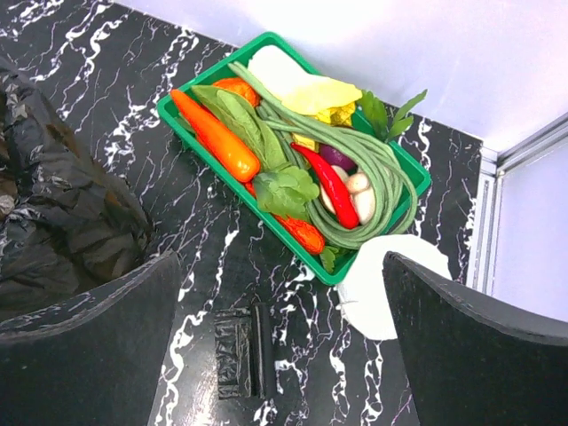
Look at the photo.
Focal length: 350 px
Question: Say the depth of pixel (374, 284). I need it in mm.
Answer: around 439mm

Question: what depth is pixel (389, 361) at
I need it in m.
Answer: around 0.507m

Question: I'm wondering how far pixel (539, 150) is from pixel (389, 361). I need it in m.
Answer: around 0.452m

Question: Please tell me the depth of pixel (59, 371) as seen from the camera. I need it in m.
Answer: around 0.067m

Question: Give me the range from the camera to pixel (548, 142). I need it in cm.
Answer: around 58.4cm

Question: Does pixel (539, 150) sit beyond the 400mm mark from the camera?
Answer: yep

